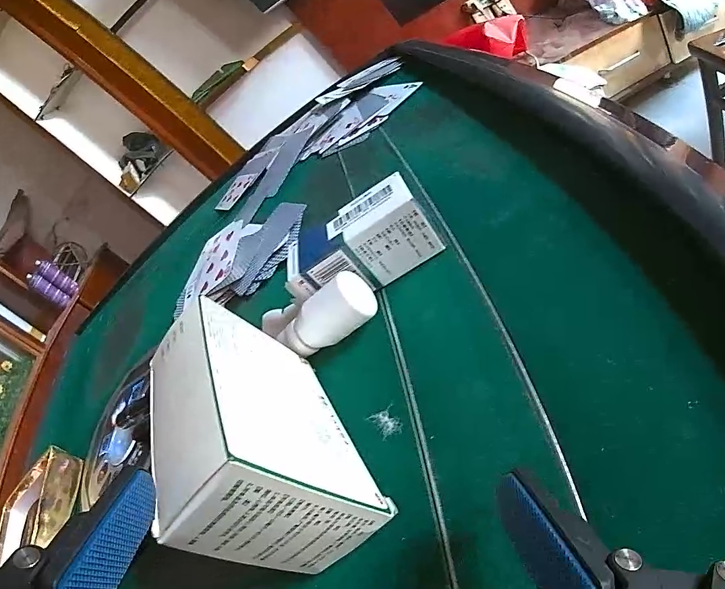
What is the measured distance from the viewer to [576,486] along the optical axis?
0.351ft

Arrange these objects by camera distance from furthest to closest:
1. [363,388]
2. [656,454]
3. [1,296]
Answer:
[1,296] → [363,388] → [656,454]

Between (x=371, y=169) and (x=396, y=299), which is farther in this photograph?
(x=371, y=169)

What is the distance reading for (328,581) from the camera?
132 millimetres

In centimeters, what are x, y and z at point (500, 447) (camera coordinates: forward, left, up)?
(13.1, -4.9, -5.1)

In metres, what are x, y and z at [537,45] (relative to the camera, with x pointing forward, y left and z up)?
(1.164, -0.620, 0.882)

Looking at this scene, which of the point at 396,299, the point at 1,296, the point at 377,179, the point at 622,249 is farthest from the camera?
the point at 1,296

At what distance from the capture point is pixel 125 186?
132.2 centimetres

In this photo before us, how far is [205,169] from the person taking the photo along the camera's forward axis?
4.754 ft

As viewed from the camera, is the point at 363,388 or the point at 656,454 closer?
the point at 656,454

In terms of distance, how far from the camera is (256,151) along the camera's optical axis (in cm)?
57.6

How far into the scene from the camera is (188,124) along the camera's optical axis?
134.6 cm

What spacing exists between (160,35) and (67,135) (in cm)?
50.3

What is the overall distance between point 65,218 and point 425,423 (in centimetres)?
196.2

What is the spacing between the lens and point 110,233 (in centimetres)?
162.2

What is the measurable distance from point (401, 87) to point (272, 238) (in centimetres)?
21.6

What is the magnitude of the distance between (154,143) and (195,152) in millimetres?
165

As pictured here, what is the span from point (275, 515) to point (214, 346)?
0.214ft

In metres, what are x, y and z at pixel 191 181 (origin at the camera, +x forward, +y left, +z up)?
(1.492, 0.657, 0.462)

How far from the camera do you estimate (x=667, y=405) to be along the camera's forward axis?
0.338 feet

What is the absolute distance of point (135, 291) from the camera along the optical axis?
22.23 inches

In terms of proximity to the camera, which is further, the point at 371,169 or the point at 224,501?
the point at 371,169

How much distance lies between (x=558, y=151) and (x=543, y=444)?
157 mm
